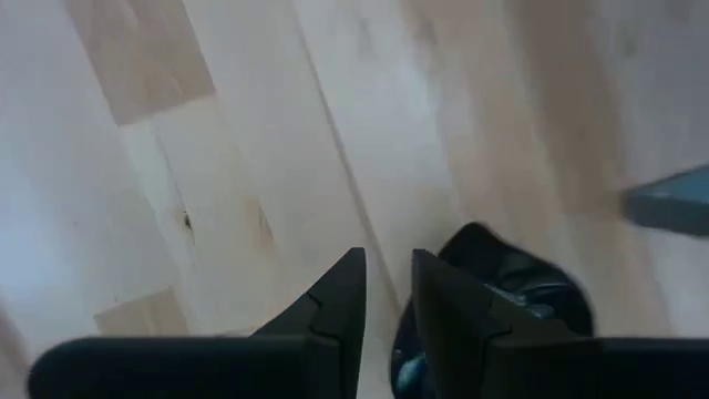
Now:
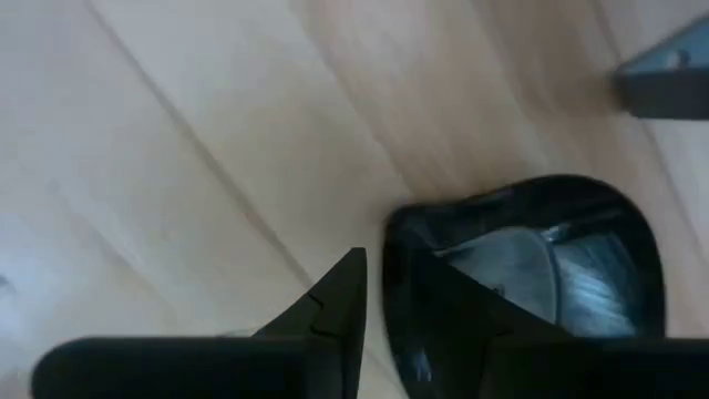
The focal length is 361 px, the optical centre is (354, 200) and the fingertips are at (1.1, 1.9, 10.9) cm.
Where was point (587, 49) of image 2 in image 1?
[606, 174]
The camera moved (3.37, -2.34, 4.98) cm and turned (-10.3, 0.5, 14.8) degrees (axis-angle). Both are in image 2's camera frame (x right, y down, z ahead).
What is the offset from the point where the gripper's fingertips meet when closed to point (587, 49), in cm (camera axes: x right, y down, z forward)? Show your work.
Match in image 1: (606, 174)
Lens distortion: small
With the camera's turn undone = (606, 174) rotated by (10.3, -0.5, -14.8) degrees = (589, 41)
Shift in y = 41 − 49 = -8 px, too small to triangulate
Depth by eye ≈ 10.8 cm
Right of the camera ≈ 7.1 cm
Down from the camera ≈ -4.6 cm
Offset = (right, down, depth) − fingertips = (7.1, -4.6, 10.8) − (1.1, 1.9, 10.9) = (6.0, -6.5, -0.1) cm
Would the fingertips close on that exact spot? no
